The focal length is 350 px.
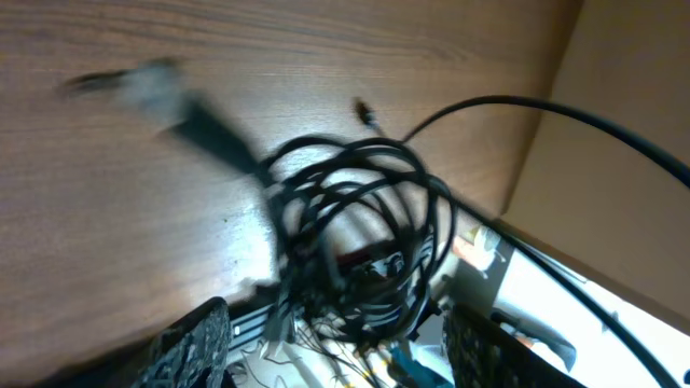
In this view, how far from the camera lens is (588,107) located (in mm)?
744

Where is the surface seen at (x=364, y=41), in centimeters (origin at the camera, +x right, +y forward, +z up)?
(2.3, 41.4, 18.1)

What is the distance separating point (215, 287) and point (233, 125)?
0.668 ft

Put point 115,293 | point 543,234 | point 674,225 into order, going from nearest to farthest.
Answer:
1. point 115,293
2. point 674,225
3. point 543,234

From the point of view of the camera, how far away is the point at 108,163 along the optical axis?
11.78 inches

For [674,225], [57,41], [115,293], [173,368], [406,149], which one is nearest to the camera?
[173,368]

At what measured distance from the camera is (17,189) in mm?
268

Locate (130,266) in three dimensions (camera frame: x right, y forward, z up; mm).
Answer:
(-217, 350, -73)

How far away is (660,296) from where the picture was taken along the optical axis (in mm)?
696

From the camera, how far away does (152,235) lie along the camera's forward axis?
0.351 metres

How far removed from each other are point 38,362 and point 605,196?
962mm

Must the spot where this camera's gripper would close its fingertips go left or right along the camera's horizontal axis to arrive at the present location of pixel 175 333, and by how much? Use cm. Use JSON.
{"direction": "left", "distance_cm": 3.3}

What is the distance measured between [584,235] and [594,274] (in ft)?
0.294

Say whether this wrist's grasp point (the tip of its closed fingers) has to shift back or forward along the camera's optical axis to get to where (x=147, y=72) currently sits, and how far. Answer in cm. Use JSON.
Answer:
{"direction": "forward", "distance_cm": 19.4}

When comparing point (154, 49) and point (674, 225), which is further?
point (674, 225)

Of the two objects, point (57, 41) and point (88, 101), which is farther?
point (88, 101)

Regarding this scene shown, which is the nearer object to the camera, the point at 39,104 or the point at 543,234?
the point at 39,104

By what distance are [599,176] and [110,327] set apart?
902mm

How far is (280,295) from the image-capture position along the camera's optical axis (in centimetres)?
49.5

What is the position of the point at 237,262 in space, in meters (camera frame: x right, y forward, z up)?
(-0.134, 0.435, -0.085)

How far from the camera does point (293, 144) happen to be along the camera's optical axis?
0.413 meters

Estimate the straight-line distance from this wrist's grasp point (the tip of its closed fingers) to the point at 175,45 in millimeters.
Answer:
292

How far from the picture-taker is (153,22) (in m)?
0.277

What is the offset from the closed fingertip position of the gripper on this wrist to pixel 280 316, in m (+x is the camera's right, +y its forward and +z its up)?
(-0.091, 0.400, -0.139)

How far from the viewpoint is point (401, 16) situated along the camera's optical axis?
432 mm

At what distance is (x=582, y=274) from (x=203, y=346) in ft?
3.089

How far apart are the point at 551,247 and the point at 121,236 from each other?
892 millimetres
